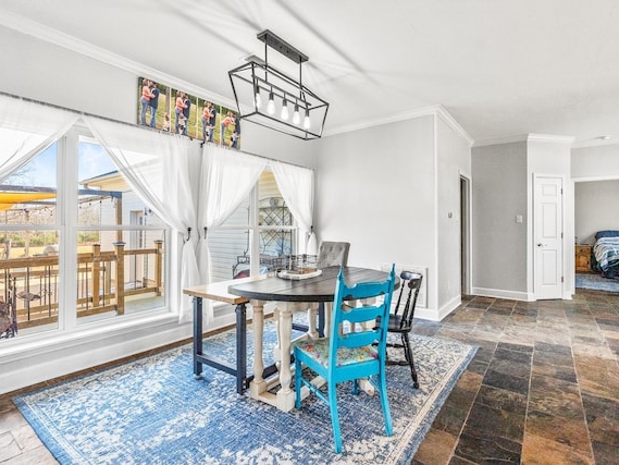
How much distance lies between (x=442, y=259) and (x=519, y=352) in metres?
1.44

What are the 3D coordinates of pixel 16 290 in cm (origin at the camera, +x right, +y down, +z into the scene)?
(-234, 46, 268)

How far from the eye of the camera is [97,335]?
2875 mm

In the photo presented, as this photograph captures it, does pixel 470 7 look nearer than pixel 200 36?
Yes

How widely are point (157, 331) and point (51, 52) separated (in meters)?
2.55

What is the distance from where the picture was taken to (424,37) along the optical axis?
2574 millimetres

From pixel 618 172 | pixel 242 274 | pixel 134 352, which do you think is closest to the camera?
pixel 134 352

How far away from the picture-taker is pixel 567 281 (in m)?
5.40

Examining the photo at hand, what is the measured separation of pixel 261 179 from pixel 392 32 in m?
2.69

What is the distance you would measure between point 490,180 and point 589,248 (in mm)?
4866

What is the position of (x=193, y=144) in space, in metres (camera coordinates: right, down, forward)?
(-1.26, -0.96, 3.57)

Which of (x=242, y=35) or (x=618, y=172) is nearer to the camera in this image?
(x=242, y=35)

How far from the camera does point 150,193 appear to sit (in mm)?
3160

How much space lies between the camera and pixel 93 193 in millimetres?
3007

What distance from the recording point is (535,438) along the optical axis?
184cm

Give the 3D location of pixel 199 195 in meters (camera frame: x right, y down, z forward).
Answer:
(-1.21, -0.41, 3.63)

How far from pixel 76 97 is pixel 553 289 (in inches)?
268

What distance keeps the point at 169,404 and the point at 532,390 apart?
2633 mm

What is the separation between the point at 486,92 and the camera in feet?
11.8

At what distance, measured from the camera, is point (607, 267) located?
7.11 meters

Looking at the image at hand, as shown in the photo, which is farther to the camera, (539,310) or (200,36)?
(539,310)

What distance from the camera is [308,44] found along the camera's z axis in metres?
2.67

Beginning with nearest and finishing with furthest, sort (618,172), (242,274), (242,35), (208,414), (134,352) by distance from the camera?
(208,414) → (242,35) → (134,352) → (242,274) → (618,172)
